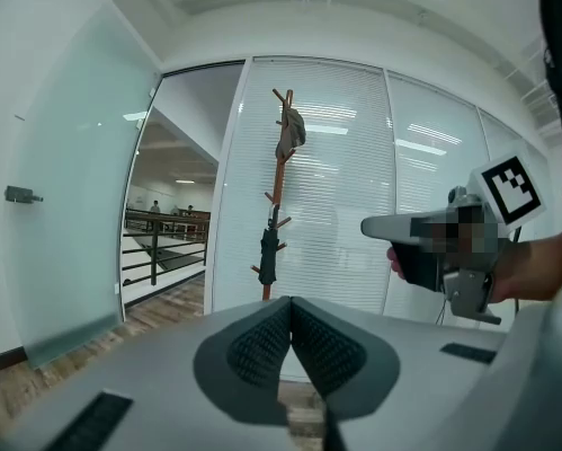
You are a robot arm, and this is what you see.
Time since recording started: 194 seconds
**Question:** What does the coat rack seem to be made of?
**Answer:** The coat rack seems to be made of wood.

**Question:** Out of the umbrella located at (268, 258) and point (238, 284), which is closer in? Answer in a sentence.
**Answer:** When the umbrella located at (268, 258) and point (238, 284) are compared by distance to the camera, the closer is the umbrella located at (268, 258).

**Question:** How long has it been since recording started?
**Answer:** It has been 194 seconds since recording started.

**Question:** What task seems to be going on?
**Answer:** Handling items on a coat rack

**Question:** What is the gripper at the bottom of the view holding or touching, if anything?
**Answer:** It doesn't appear to be holding anything.

